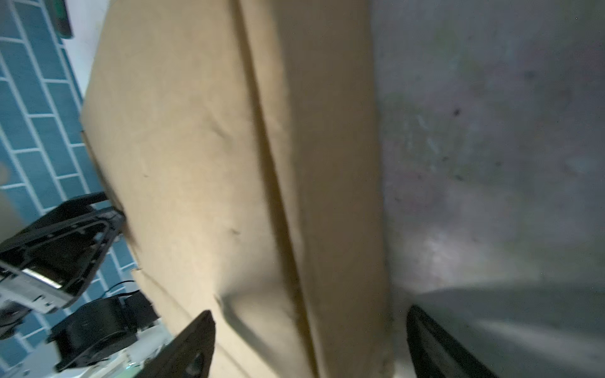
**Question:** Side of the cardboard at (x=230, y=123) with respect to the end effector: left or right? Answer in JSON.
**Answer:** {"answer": "left"}

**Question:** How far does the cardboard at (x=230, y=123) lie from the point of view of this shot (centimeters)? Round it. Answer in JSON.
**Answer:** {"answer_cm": 6}

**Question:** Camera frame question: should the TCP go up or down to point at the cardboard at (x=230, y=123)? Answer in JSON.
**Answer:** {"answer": "up"}

